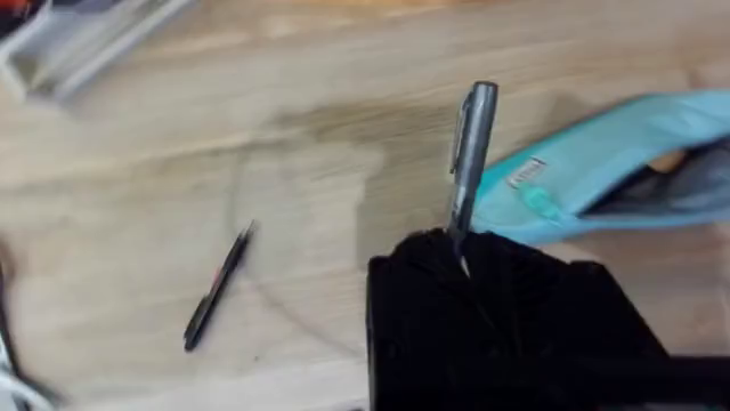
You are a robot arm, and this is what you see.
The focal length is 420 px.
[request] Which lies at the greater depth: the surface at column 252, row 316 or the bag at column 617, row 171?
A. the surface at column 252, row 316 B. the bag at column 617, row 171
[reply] A. the surface at column 252, row 316
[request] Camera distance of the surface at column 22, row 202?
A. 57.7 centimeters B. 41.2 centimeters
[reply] B. 41.2 centimeters
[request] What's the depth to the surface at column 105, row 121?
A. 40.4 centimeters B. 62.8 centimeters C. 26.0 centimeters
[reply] A. 40.4 centimeters
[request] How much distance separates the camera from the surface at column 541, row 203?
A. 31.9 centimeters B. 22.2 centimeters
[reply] A. 31.9 centimeters
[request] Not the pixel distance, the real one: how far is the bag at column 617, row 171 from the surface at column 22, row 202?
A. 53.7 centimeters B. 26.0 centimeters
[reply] A. 53.7 centimeters
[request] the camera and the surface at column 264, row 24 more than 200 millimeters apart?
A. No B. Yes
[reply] B. Yes
